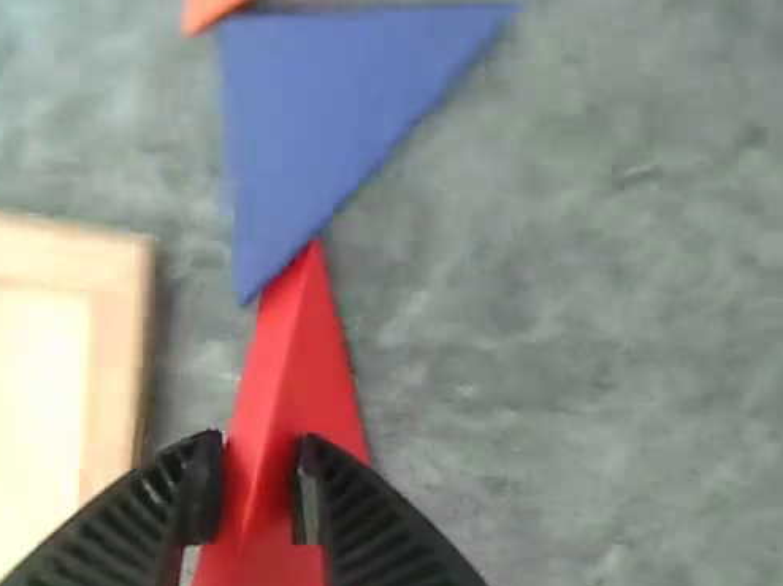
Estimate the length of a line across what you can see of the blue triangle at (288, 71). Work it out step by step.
True span ≈ 3.4 cm
Edge pixels: (229, 16), (383, 160)
Apparent span = √((383 − 229)² + (160 − 16)²) = 211 px
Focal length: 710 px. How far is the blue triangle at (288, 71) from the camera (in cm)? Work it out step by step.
Depth = focal length × true span / apparent span = 710 × 3.4 / 211 = 11.4 cm
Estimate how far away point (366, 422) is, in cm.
14.1
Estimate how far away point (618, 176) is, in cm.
12.6
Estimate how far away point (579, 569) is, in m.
0.151
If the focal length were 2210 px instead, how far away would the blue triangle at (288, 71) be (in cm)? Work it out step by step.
Depth = focal length × true span / apparent span = 2210 × 3.4 / 211 = 35.6 cm
